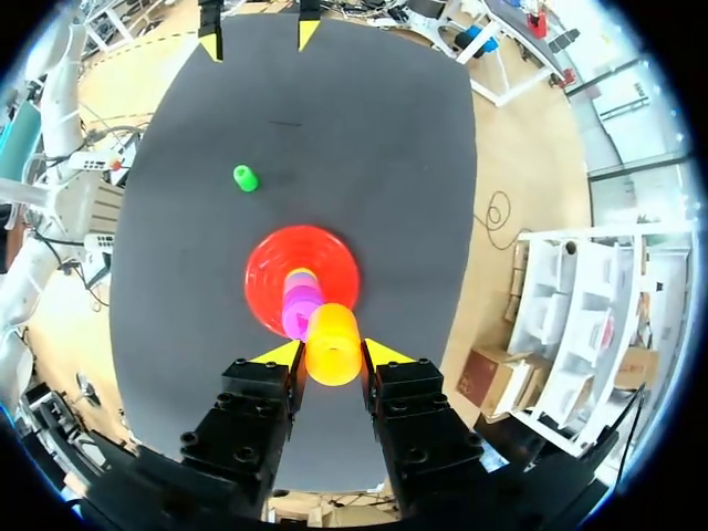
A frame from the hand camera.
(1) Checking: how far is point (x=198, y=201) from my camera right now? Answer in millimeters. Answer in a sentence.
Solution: The camera sees point (x=198, y=201) at a depth of 326 millimeters.
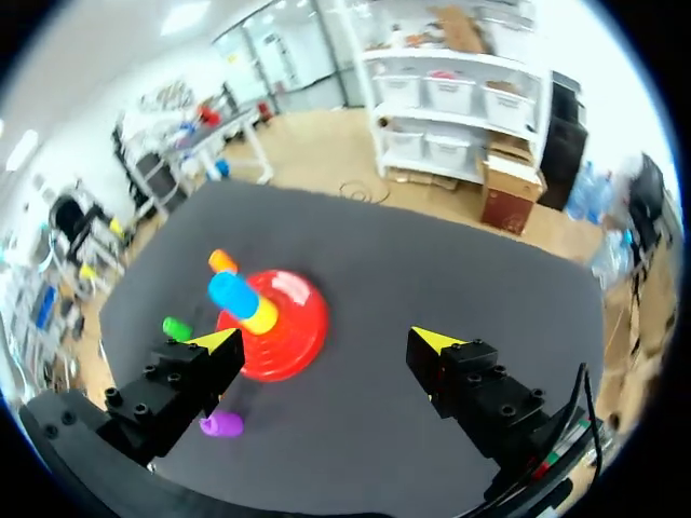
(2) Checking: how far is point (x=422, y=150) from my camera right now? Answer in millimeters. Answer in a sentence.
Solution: The camera sees point (x=422, y=150) at a depth of 1460 millimeters.
